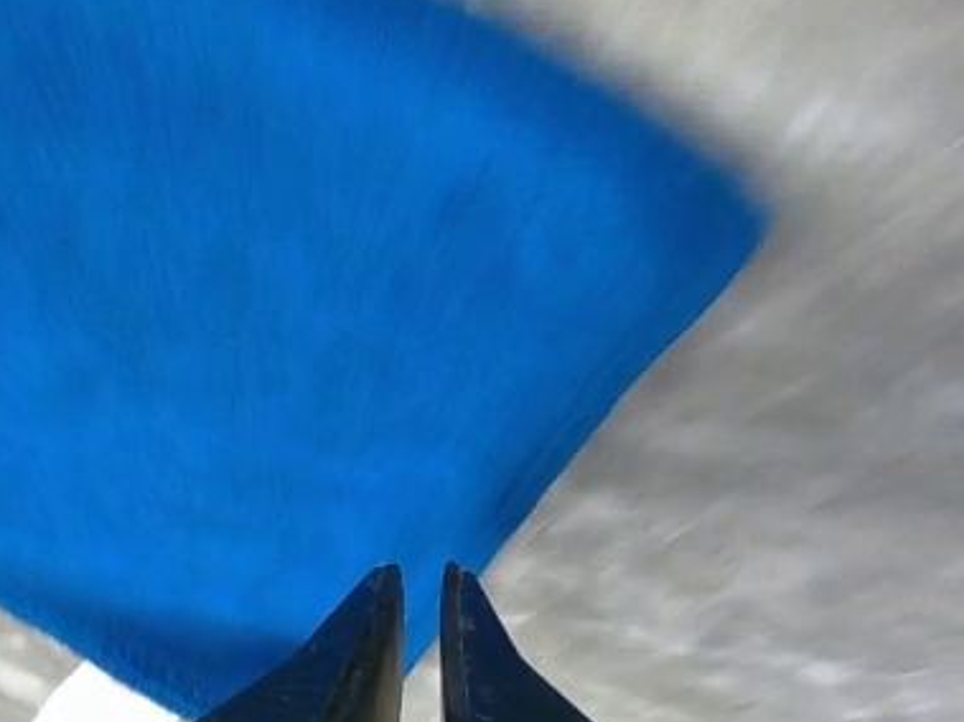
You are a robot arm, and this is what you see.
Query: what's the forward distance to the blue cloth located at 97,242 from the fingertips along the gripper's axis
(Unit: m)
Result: Approximately 0.042 meters.
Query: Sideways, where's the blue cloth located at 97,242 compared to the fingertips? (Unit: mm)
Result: 50 millimeters to the left.
